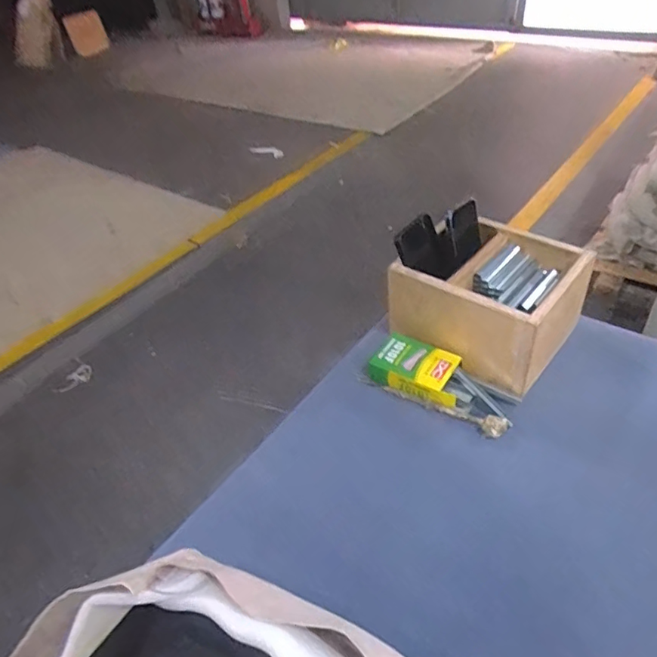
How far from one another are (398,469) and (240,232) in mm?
2026

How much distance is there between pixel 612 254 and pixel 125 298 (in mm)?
1932

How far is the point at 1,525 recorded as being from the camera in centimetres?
160.2

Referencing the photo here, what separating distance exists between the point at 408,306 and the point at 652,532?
1.257ft

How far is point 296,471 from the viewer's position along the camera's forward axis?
0.657 meters

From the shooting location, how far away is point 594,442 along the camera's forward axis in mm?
624

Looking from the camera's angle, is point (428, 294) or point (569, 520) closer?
point (569, 520)

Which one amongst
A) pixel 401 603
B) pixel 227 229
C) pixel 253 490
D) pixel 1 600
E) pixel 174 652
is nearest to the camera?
pixel 174 652

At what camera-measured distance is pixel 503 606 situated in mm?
517

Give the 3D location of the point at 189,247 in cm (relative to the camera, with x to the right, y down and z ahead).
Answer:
(-63.7, -37.3, 237.8)

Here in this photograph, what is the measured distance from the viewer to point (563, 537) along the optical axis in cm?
55.5

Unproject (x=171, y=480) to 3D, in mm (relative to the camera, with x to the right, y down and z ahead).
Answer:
(-545, 529, 1798)

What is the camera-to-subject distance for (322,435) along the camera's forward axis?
68.5cm

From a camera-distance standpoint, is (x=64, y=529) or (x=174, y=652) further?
(x=64, y=529)

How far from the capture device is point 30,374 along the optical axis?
198.9cm

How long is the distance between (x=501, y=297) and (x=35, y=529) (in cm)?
162.6

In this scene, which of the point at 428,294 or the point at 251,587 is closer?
the point at 251,587

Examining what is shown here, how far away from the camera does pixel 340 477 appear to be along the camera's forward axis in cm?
65.3

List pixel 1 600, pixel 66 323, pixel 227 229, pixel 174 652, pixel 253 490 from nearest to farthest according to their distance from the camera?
1. pixel 174 652
2. pixel 253 490
3. pixel 1 600
4. pixel 66 323
5. pixel 227 229

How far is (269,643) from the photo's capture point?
43.0 centimetres

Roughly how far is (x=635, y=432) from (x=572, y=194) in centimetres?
206.7

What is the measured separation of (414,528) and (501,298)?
1.073 ft

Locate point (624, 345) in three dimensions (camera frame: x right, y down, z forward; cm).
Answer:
(41.1, 2.4, 71.8)
